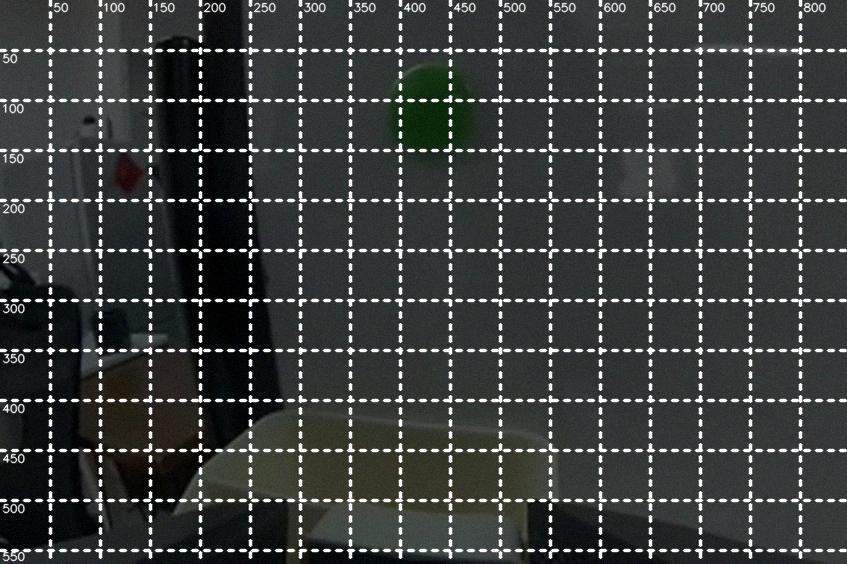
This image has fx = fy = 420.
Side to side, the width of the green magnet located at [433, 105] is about 3.2 centimetres.
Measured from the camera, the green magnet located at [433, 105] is 14.8 centimetres away.
